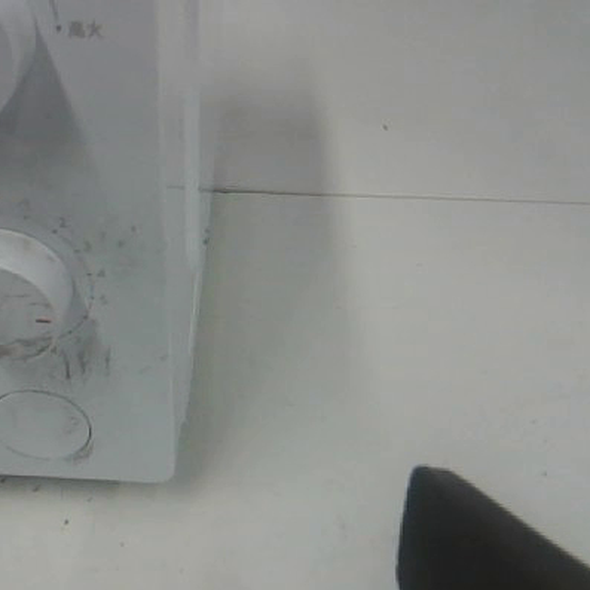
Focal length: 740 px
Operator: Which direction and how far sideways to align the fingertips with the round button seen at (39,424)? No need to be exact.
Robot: In the left-right direction, the round button seen at (39,424) is displaced from the claw by 5 cm left.
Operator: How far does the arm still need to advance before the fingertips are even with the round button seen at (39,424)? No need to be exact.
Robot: The round button seen at (39,424) lies ahead of the gripper tips, along the gripper axis, by 13 cm.
